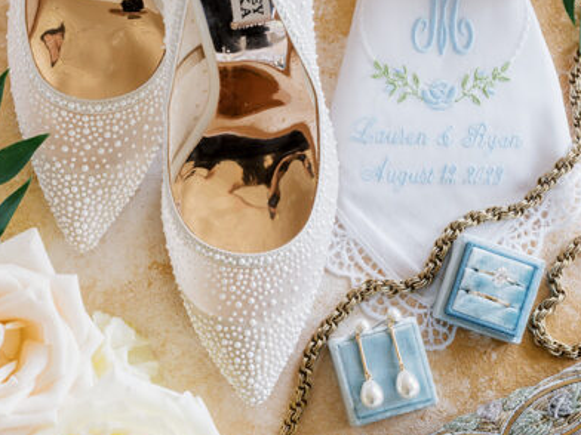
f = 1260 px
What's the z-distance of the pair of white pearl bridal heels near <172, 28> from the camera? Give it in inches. 19.3
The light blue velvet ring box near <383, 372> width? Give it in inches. 1.6
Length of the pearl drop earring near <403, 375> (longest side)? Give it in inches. 1.6
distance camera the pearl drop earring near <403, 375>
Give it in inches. 21.1
